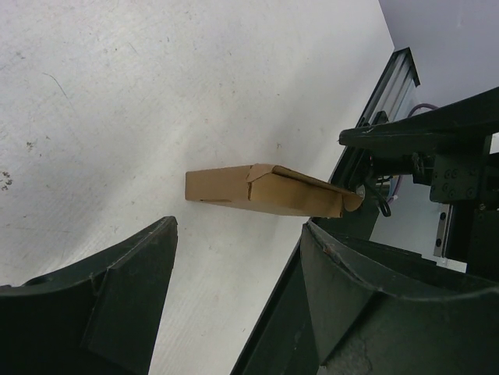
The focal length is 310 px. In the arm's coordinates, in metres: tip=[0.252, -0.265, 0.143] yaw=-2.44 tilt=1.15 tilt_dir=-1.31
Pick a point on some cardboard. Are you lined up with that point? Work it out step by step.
Cardboard: pixel (219, 185)
Going straight down, the gripper lands at: (132, 220)
Error right in the picture ~ 0.044 m
Error up in the picture ~ 0.029 m
Picture right, in the arm's axes = (cos(yaw), sin(yaw)) = (cos(-2.44), sin(-2.44)) = (-0.764, -0.645)
Picture up, in the arm's axes = (-sin(yaw), cos(yaw)) = (0.645, -0.764)
Move = error right * picture right + error up * picture up = 0.044 * (-0.764, -0.645) + 0.029 * (0.645, -0.764) = (-0.015, -0.051) m
Target = tip + move = (0.252, -0.265) + (-0.015, -0.051) = (0.237, -0.316) m
Length of the move = sqrt((-0.015)**2 + (-0.051)**2) = 0.053 m
Lined up (within 0.02 m)? 0.053 >= 0.02, so no
